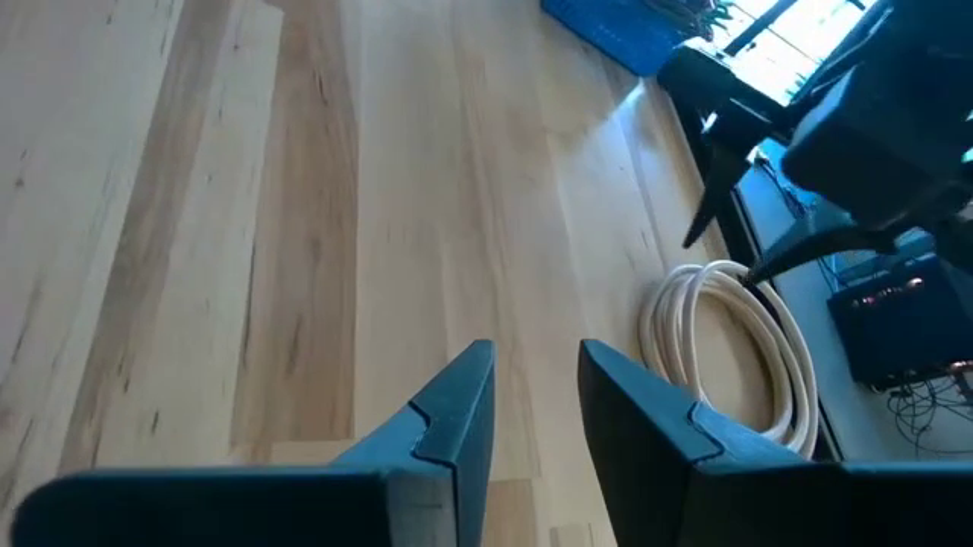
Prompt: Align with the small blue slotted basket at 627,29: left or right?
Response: Right

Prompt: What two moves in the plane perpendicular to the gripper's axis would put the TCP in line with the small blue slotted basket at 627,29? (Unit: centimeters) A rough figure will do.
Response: Right by 11 cm, up by 11 cm

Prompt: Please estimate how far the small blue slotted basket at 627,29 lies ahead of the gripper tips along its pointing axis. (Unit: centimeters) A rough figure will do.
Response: 40 cm

